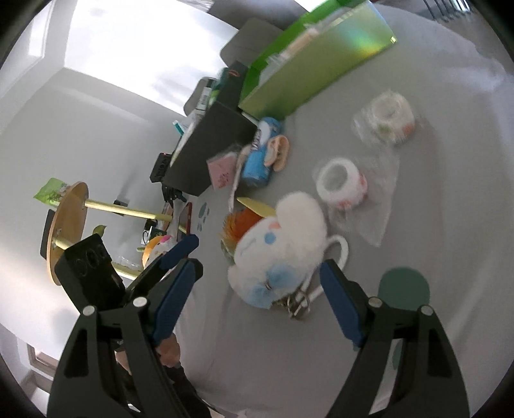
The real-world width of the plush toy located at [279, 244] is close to 7cm.
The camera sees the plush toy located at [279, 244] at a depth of 16cm.
